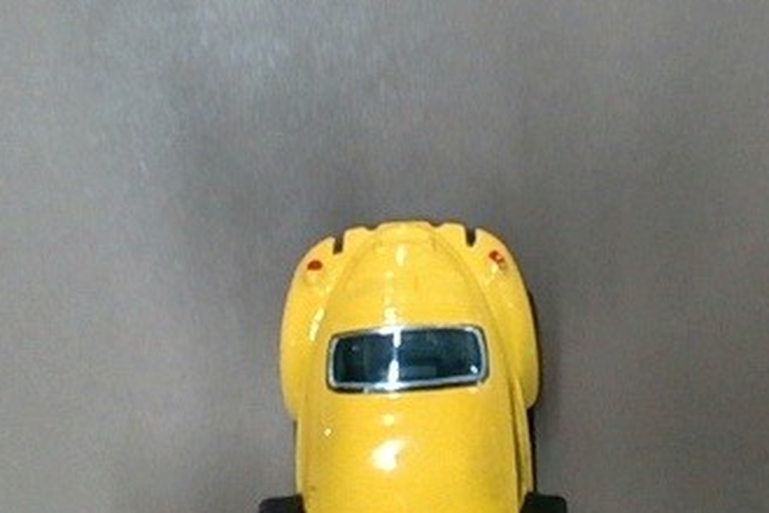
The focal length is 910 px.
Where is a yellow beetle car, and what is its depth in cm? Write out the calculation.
Location: (408, 325)
Edges: (301, 494), (525, 494)
Span in pixels = 525 - 301 = 224 px
Real span ≈ 3.7 cm
Depth = focal length * real span / span in pixels = 910 * 3.7 / 224 = 15.0 cm
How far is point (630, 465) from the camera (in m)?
0.19
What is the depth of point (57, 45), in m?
0.17
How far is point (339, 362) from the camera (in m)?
0.15
